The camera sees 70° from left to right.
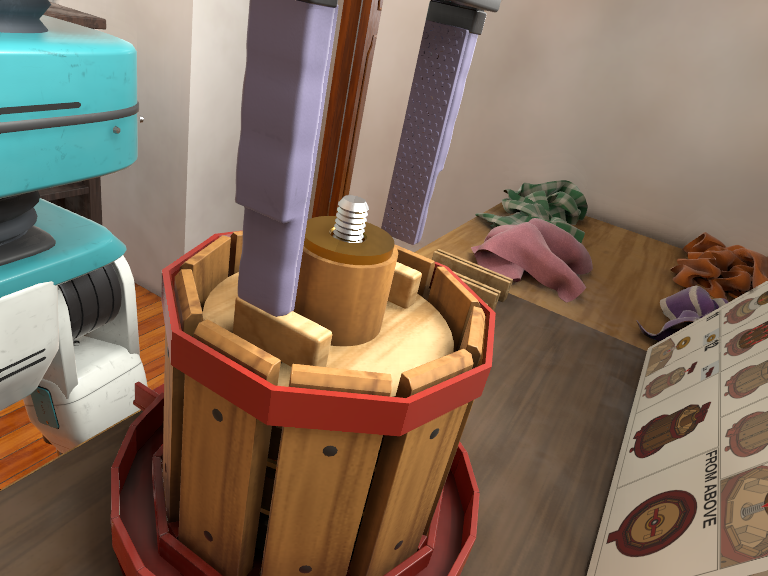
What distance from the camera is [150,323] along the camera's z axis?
1975mm

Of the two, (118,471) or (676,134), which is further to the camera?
(676,134)

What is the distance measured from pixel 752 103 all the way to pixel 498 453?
3.122 feet

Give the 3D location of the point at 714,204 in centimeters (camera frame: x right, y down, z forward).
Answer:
(66.9, -16.9, 111.0)

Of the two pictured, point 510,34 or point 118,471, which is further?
point 510,34

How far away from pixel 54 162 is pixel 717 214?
1157mm

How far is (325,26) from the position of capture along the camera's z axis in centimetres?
17.8

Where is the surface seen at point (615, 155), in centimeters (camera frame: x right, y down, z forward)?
(49.6, -28.4, 117.3)

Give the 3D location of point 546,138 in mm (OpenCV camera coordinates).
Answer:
(366, -336, 1233)

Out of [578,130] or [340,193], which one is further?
[340,193]

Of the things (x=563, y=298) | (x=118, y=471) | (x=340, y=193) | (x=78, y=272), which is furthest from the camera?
(x=340, y=193)

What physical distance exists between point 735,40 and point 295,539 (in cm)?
117.2

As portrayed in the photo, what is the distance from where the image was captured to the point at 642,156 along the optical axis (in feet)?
3.766

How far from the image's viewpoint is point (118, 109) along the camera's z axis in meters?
0.506

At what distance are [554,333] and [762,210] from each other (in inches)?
27.34

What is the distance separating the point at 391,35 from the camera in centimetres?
133.8

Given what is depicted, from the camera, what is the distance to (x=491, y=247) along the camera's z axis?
820mm

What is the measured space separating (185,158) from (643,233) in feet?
4.649

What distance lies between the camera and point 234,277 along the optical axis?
0.318 m

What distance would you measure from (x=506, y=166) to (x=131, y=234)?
1499 mm

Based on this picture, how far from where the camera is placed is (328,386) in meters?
0.223

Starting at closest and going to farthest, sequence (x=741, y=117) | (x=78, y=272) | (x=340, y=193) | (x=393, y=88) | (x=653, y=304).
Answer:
1. (x=78, y=272)
2. (x=653, y=304)
3. (x=741, y=117)
4. (x=393, y=88)
5. (x=340, y=193)

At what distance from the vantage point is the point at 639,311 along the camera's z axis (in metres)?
0.821
